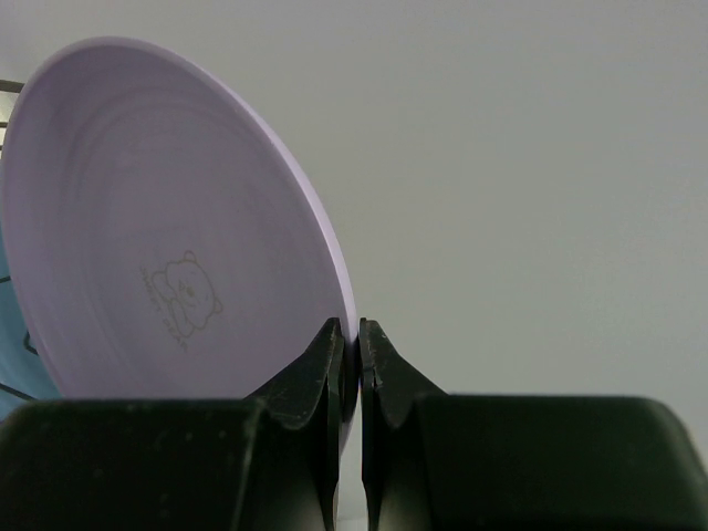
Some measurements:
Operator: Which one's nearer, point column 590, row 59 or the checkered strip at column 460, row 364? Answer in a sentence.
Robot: I can't find the checkered strip in this picture.
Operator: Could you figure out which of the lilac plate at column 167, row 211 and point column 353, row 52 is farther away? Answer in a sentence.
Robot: Measured from the camera, the farther of the lilac plate at column 167, row 211 and point column 353, row 52 is point column 353, row 52.
